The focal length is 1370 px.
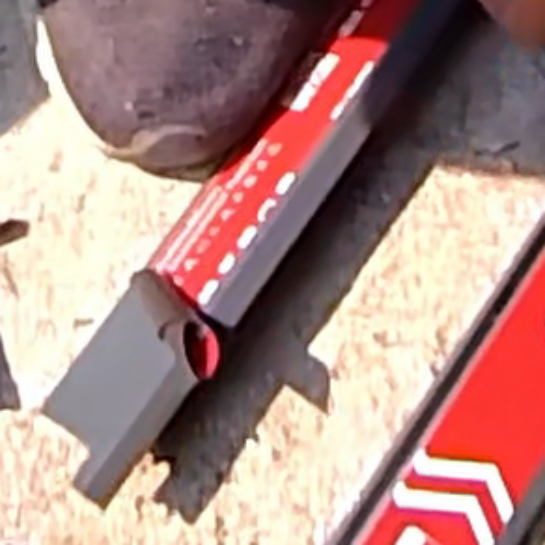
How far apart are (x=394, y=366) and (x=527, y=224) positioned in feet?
0.23

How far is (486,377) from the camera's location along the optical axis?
0.45 metres

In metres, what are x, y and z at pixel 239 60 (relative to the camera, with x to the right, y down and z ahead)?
(-0.011, -0.073, 0.465)

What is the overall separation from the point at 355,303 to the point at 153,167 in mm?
85

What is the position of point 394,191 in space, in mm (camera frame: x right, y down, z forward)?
(44, -29, 492)

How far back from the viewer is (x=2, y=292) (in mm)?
475

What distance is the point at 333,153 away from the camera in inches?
18.16

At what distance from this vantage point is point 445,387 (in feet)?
1.50

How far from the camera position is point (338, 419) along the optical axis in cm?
47.0

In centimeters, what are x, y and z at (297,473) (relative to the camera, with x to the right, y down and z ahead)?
(0.8, 6.7, 46.5)

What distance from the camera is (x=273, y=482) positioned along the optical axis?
1.524ft

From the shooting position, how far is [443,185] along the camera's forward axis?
1.616 ft

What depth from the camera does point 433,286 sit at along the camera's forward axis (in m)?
0.48

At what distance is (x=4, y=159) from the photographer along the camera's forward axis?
0.48m

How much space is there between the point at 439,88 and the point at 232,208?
0.311ft

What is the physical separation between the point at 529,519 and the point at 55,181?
0.653 ft

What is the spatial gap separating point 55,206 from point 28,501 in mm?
102

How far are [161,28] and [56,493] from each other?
0.521ft
